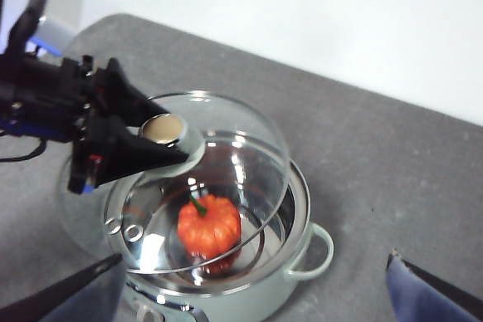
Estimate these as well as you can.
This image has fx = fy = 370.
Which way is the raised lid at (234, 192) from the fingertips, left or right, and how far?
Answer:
3.1 centimeters to the left, more or less.
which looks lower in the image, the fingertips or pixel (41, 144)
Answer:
In the image, the fingertips appear lower than pixel (41, 144).
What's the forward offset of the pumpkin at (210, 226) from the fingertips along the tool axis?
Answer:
Still 28.7 centimeters.
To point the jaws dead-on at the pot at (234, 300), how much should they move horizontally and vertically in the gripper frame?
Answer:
In the gripper frame, pointing the fingers straight at the pot at (234, 300) calls for a shift of 2.3 centimeters to the left and 17.0 centimeters down.
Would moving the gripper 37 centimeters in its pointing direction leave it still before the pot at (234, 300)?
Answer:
no
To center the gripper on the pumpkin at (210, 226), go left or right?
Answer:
Pretty sure it's left.
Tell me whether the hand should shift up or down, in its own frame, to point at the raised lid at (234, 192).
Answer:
Move the gripper down.
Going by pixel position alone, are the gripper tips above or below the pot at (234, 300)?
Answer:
In the image, the gripper tips are above the pot at (234, 300).
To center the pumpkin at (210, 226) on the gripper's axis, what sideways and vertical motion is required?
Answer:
Move 5.5 centimeters to the left and 13.0 centimeters down.
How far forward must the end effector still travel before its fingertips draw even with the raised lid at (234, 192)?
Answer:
37.8 centimeters or so.
